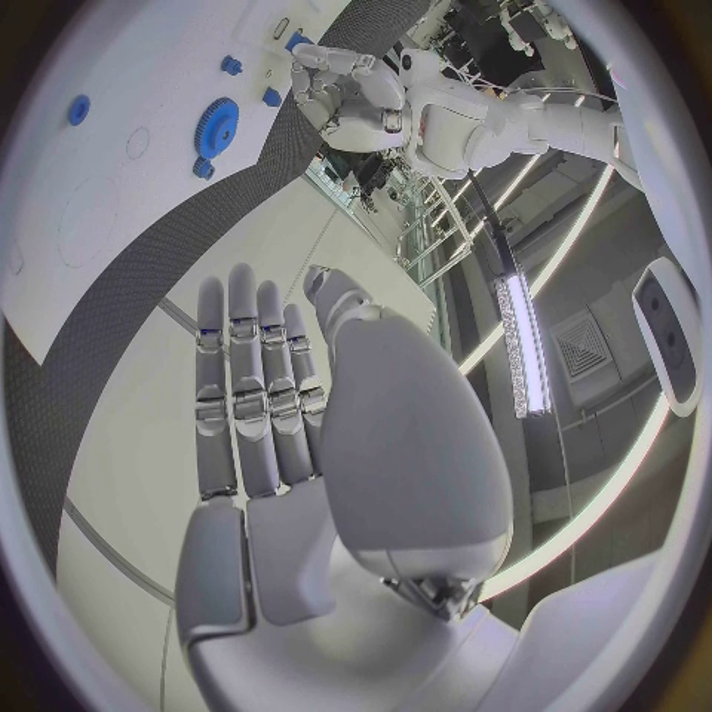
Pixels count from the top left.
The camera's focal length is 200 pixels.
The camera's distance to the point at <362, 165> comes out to 1.61m.
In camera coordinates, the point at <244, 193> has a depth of 0.33m.
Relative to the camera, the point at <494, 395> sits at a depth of 2.03m.
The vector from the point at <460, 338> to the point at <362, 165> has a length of 2.23m.
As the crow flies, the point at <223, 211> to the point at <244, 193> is 0.06m.
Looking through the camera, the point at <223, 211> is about 0.30m away.
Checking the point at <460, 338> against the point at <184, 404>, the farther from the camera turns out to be the point at <460, 338>.
